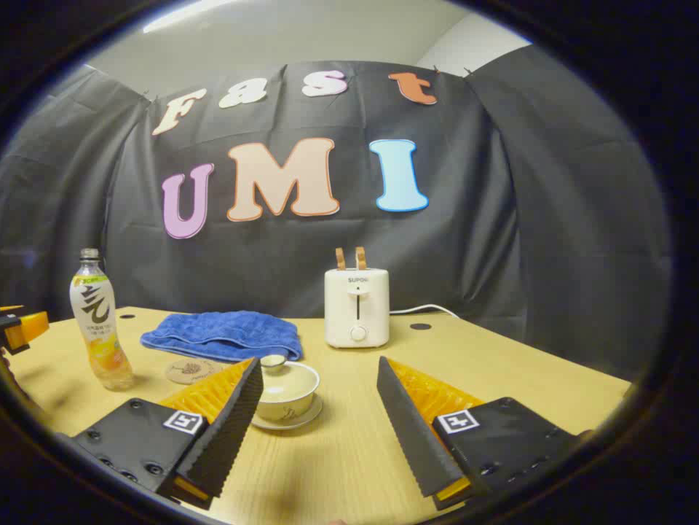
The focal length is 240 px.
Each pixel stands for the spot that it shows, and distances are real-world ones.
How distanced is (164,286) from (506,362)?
1160mm

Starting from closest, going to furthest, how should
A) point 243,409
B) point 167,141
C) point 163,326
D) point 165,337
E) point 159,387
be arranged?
point 243,409 → point 159,387 → point 165,337 → point 163,326 → point 167,141

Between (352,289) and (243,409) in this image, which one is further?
(352,289)

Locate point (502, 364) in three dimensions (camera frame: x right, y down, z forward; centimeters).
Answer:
(27.8, 19.8, 31.0)

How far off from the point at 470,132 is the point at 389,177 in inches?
19.55

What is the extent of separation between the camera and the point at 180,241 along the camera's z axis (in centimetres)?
76.6

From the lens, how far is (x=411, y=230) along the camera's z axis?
2.628 ft

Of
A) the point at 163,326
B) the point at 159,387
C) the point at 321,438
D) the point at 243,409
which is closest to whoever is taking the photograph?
the point at 243,409

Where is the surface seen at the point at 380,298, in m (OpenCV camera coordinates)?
(0.065, 0.084, 0.472)

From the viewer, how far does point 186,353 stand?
13.25 inches

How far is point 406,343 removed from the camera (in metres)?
0.496

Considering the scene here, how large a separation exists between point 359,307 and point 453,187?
0.657m

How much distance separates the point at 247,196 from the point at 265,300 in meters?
0.444

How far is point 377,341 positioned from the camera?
46.7 cm

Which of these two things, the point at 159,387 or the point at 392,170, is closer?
the point at 159,387

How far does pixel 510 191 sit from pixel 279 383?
1.088 m

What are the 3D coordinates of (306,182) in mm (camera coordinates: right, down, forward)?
(-148, -329, 787)

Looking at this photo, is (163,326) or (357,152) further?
(357,152)

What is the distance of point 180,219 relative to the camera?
2.505 feet

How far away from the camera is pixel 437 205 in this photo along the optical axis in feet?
2.619

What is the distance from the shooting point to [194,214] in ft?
2.507

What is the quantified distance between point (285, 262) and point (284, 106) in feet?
2.538

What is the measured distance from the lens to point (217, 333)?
389 mm
